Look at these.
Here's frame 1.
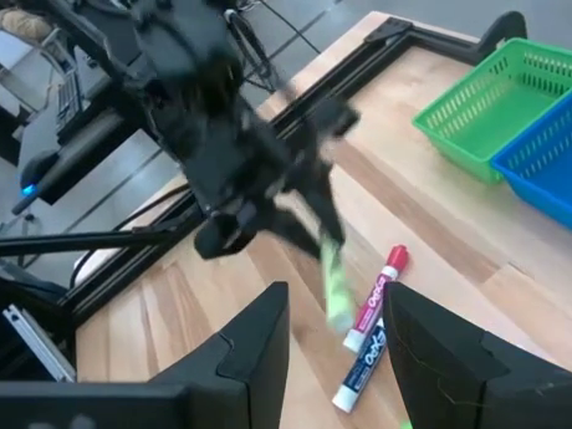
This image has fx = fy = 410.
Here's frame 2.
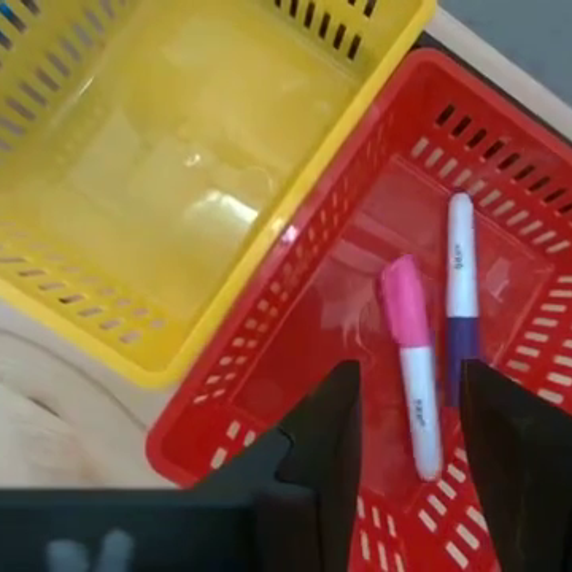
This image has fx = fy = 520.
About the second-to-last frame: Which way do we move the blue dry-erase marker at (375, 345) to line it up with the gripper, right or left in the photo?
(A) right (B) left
B
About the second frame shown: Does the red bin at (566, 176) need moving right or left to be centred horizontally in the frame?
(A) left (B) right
A
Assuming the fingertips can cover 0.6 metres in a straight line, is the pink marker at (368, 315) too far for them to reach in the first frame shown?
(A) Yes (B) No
B
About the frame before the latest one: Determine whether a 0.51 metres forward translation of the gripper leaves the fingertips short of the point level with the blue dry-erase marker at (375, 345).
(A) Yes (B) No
B
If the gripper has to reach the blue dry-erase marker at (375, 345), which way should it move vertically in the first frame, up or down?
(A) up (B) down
B
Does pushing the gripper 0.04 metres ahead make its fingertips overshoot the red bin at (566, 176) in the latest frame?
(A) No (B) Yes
A
